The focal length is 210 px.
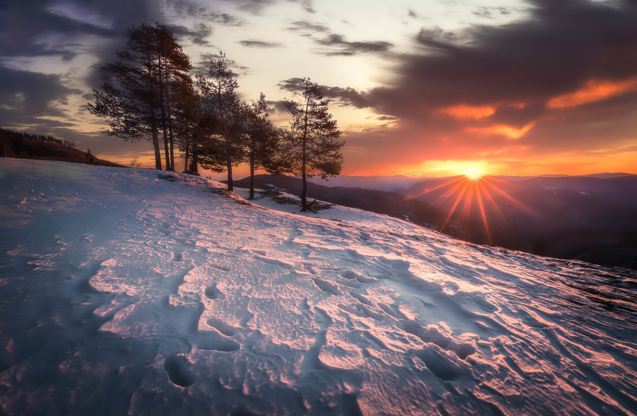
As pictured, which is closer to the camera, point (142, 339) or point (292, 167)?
point (142, 339)

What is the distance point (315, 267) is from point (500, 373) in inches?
134

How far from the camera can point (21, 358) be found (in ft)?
6.75

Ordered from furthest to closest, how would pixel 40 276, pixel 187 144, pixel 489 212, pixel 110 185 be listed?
pixel 489 212, pixel 187 144, pixel 110 185, pixel 40 276

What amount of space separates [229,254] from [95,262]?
231 cm

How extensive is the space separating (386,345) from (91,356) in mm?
3424

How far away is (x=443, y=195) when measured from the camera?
54875 millimetres

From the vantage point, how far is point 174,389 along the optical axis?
1990 millimetres

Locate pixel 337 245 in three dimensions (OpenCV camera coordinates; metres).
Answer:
(0.62, 1.23, 6.77)

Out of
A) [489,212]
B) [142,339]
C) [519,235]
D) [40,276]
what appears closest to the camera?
[142,339]

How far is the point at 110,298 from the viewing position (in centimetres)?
303

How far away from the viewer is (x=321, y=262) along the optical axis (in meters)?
5.29

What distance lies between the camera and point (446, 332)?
321cm

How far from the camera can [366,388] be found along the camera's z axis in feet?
7.29

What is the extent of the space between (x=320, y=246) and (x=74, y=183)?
9852 mm

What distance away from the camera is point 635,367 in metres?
2.87

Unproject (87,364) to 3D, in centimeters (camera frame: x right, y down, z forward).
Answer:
(-236, 159, 210)

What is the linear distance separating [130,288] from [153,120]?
57.0ft

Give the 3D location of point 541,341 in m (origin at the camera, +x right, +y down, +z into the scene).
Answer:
(3.55, 2.12, 3.26)

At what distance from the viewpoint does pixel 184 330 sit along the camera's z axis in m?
2.68

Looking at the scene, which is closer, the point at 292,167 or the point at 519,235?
the point at 292,167

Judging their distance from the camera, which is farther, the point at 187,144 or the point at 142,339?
the point at 187,144

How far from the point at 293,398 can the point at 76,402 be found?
6.11 ft
